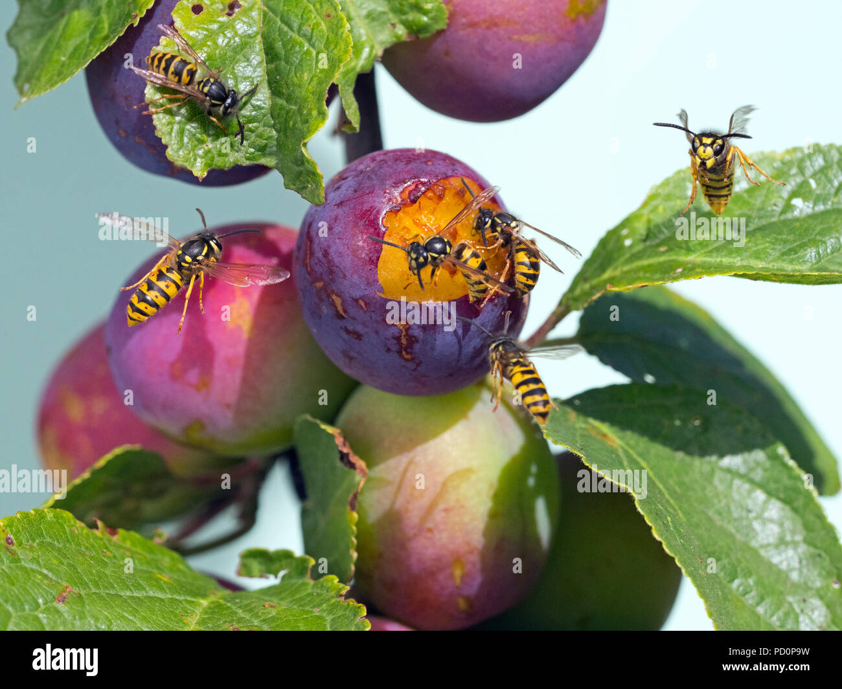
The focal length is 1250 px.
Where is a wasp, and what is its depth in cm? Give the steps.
Location: (184, 268)
Endpoints: (120, 288), (284, 268)
Span in pixels = √((284 − 120)² + (288 − 268)²) = 165 px
True span ≈ 2.5 cm
Depth = focal length × true span / span in pixels = 1250 × 2.5 / 165 = 18.9 cm
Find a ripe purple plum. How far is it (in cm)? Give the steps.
Location: (227, 357)
Endpoints: (112, 370), (317, 347)
Span in pixels = √((317 − 112)² + (370 − 347)²) = 206 px
True span ≈ 3.3 cm
Depth = focal length × true span / span in pixels = 1250 × 3.3 / 206 = 20.0 cm
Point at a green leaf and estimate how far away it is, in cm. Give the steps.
Location: (131, 490)
Endpoints: (43, 506), (218, 487)
Span in pixels = √((218 − 43)² + (506 − 487)²) = 176 px
True span ≈ 3.0 cm
Depth = focal length × true span / span in pixels = 1250 × 3.0 / 176 = 21.3 cm
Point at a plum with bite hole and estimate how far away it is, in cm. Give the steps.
Location: (384, 282)
Endpoints: (369, 154), (428, 393)
Span in pixels = √((428 − 369)² + (393 − 154)²) = 246 px
True span ≈ 3.4 cm
Depth = focal length × true span / span in pixels = 1250 × 3.4 / 246 = 17.3 cm
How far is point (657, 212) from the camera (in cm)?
19.4
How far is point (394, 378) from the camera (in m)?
0.177
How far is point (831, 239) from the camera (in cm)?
17.7
